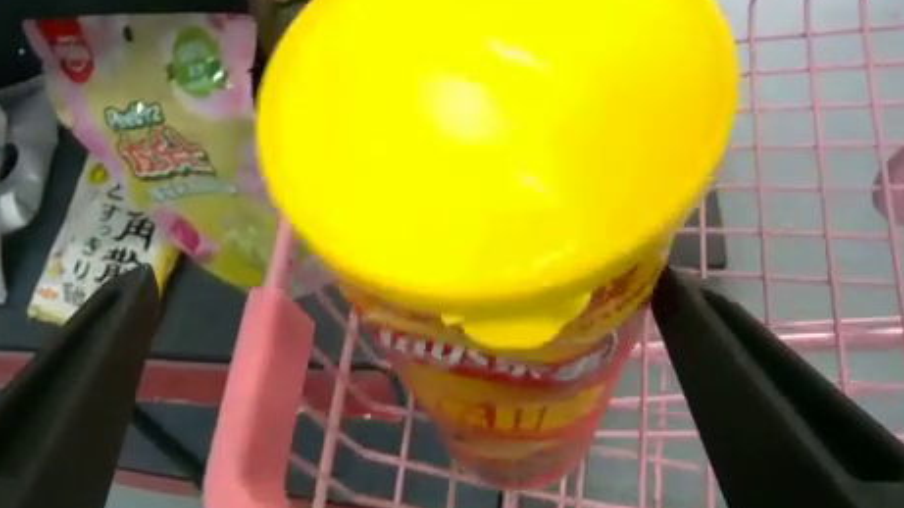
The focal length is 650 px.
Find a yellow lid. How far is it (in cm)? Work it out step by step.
Position in the image: (501, 91)
Endpoints: (261, 152), (722, 152)
Size in the image = 722 - 261 = 461 px
Real size: about 6.7 cm
Distance from the camera = focal length * real size / size in the image = 650 * 6.7 / 461 = 9.4 cm
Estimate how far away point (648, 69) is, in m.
0.10
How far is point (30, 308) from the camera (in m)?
0.56
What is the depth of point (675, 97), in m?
0.10
